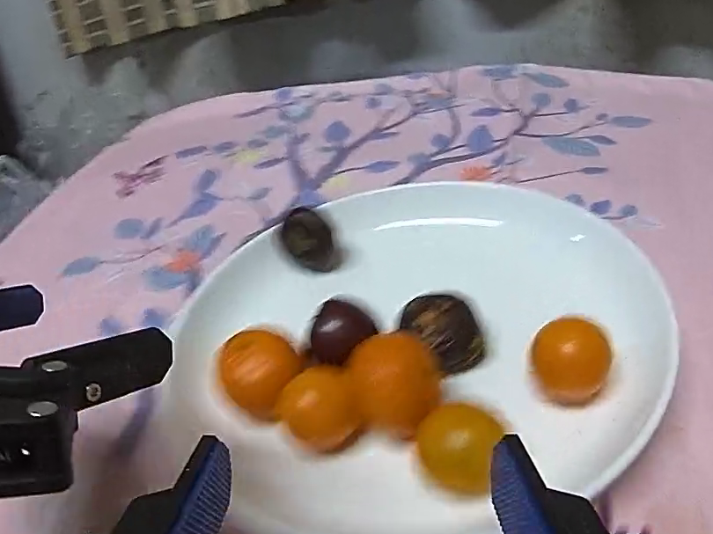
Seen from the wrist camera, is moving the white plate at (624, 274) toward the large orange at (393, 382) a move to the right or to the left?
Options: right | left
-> left
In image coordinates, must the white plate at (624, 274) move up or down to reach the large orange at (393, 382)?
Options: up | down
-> down
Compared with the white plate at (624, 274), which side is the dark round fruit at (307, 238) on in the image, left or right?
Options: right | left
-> left
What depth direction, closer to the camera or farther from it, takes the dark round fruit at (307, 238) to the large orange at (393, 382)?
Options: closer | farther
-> closer
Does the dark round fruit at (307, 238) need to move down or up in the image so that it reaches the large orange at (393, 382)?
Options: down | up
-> down
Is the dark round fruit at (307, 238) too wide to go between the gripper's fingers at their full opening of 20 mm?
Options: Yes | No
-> Yes
